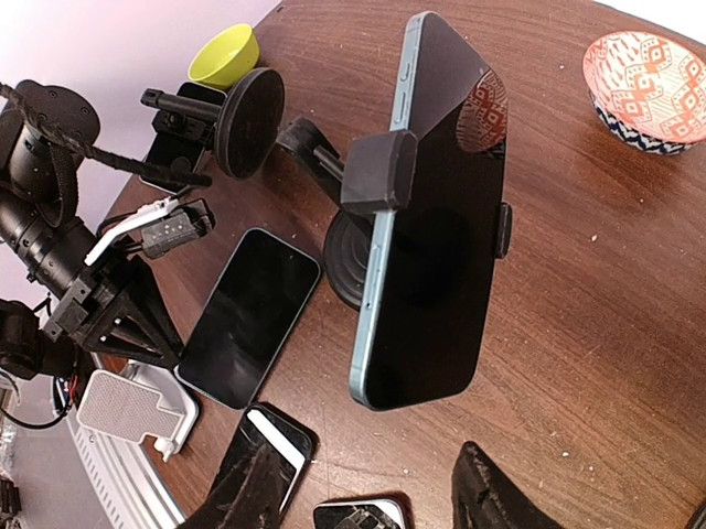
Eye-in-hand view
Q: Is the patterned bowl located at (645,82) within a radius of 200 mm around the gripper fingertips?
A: No
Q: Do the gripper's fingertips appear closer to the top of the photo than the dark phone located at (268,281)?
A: No
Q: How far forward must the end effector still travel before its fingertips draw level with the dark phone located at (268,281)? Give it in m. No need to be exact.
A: 0.22
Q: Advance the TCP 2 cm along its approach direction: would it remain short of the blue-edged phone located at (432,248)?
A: Yes
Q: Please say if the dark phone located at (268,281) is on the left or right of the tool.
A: left
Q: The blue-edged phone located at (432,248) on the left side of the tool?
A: No
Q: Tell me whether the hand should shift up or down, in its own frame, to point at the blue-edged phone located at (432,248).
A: up
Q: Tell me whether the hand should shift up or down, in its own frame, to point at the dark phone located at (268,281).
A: down
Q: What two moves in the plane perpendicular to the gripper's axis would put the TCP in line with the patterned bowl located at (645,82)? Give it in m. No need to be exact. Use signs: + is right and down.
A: [0.25, -0.14]
